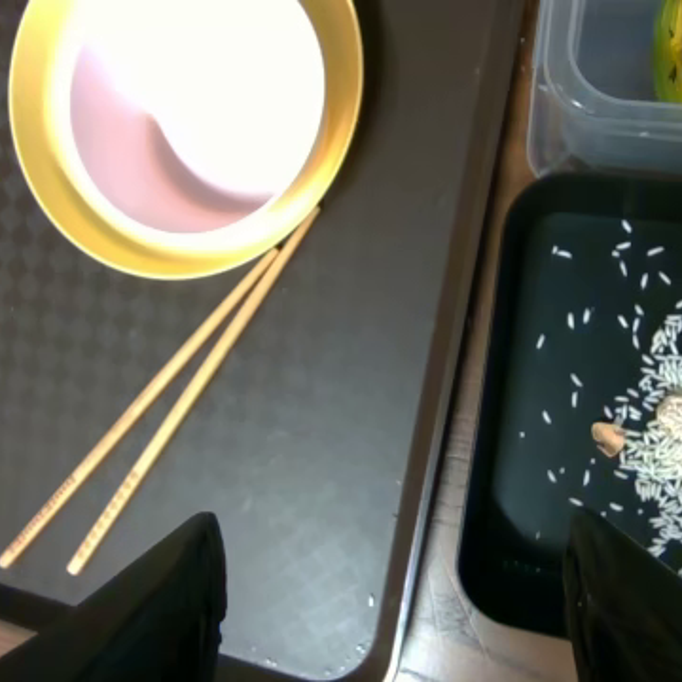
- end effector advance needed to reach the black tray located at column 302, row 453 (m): 0.186
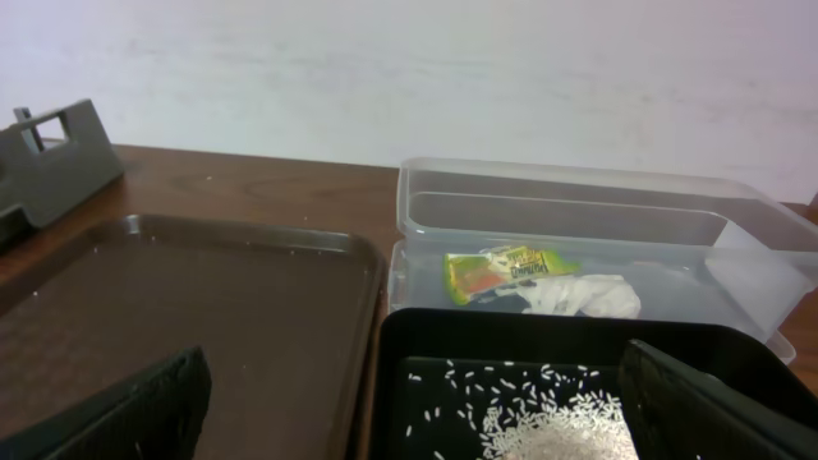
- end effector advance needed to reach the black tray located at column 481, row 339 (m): 0.173
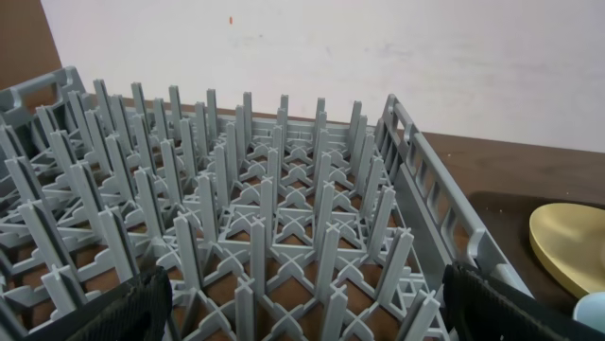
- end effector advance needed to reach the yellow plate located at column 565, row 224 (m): 0.237
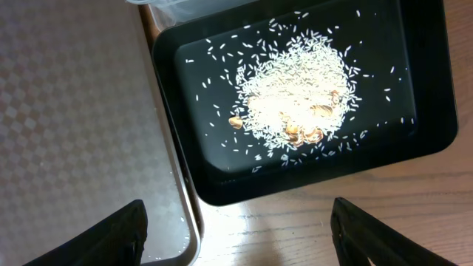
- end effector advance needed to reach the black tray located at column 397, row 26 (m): 0.210
